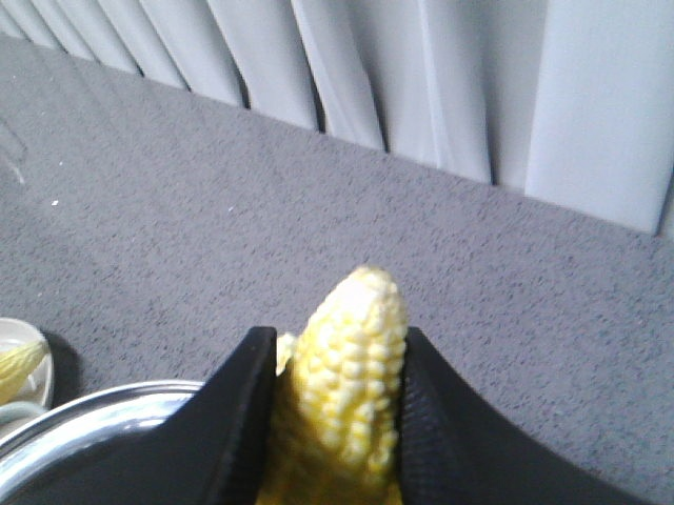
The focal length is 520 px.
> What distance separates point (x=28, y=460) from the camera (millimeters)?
240 mm
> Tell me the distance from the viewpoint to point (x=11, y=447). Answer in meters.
0.242 m
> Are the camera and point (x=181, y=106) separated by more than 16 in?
yes
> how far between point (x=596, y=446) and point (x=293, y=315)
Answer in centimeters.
22.8 cm
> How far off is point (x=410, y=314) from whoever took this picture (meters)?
0.401 m
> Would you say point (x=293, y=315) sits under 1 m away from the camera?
yes
